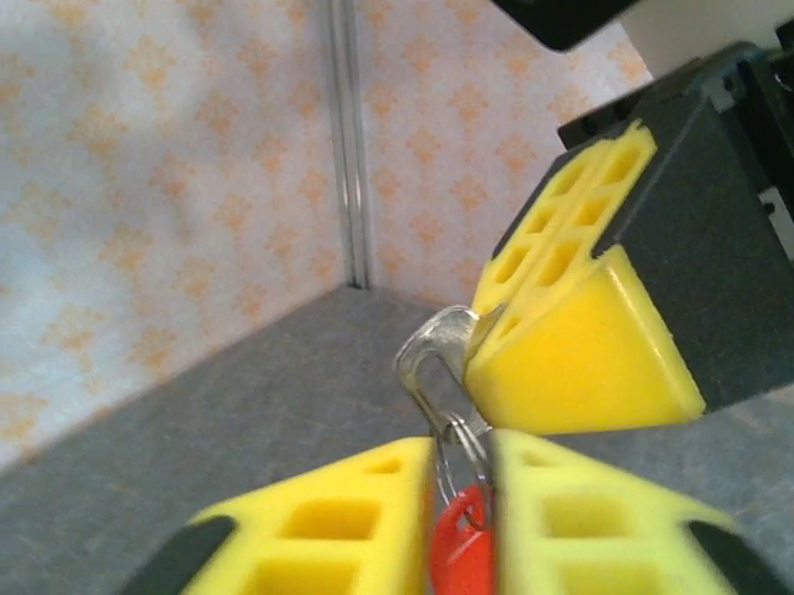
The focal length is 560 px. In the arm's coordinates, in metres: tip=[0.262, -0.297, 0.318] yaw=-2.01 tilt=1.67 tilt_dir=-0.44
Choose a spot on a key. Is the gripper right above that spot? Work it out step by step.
Key: pixel (429, 355)
Spot straight below the gripper: below the picture
Offset right in the picture ≈ -0.006 m
Offset up in the picture ≈ 0.017 m
Picture right, in the arm's axes = (cos(yaw), sin(yaw)) = (cos(-2.01), sin(-2.01)) = (-0.425, -0.905)
Picture up, in the arm's axes = (-sin(yaw), cos(yaw)) = (0.905, -0.425)
Move = offset right × picture right + offset up × picture up = -0.006 × (-0.425, -0.905) + 0.017 × (0.905, -0.425) = (0.018, -0.002) m
Target = tip + move = (0.262, -0.297) + (0.018, -0.002) = (0.280, -0.299) m
Length of the move = √(0.018² + (-0.002)²) = 0.018 m
Lined up (within 0.02 m)? 0.018 < 0.02, so yes
